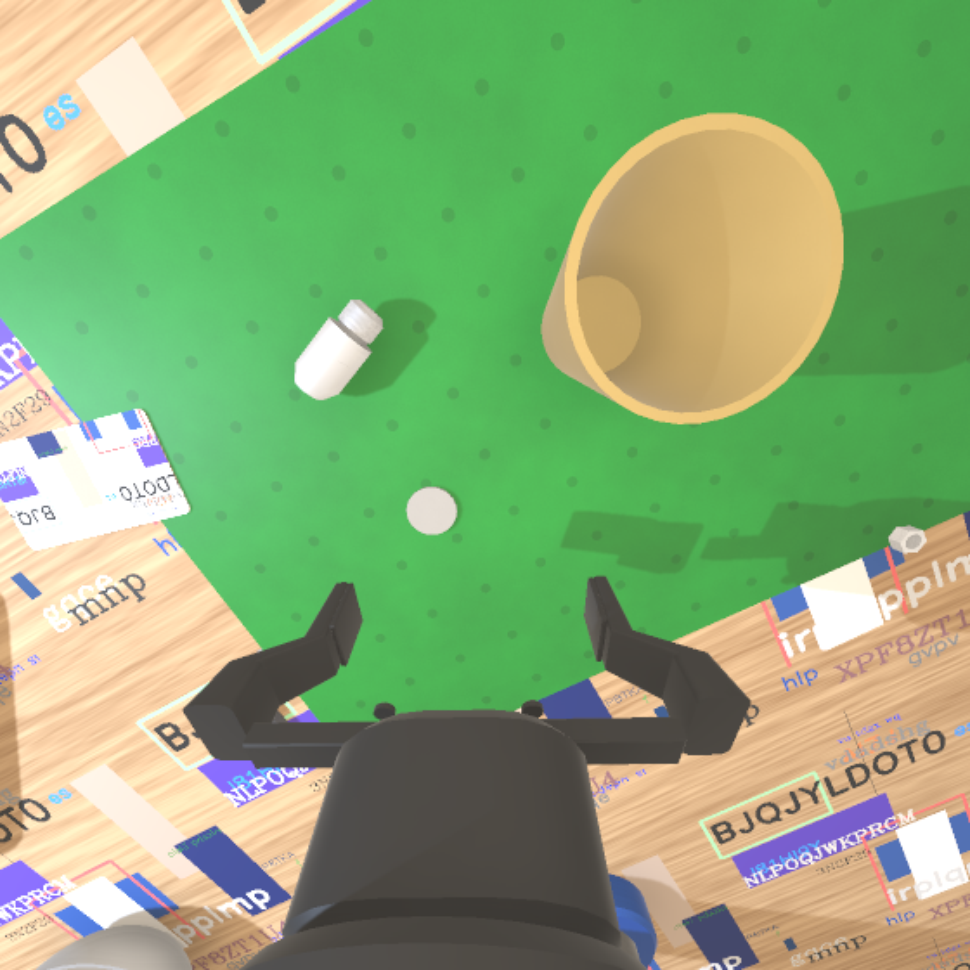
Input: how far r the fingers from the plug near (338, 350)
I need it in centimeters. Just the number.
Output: 11.4
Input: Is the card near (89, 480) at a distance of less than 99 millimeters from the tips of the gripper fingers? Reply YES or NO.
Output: NO
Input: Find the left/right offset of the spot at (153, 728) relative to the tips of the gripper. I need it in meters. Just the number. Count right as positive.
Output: -0.195
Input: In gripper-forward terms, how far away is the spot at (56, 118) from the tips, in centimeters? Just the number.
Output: 10.0
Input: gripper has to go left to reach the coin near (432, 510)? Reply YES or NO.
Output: YES
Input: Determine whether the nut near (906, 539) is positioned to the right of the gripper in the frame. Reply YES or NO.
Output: YES
